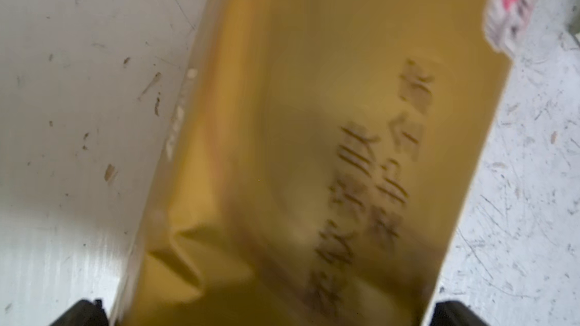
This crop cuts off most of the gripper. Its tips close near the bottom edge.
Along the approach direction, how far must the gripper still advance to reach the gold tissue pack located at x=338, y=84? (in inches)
0.4 inches in the pointing direction.
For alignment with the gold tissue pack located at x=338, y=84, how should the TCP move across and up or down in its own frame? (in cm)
You'd move 1.5 centimetres to the right and 6.1 centimetres up.
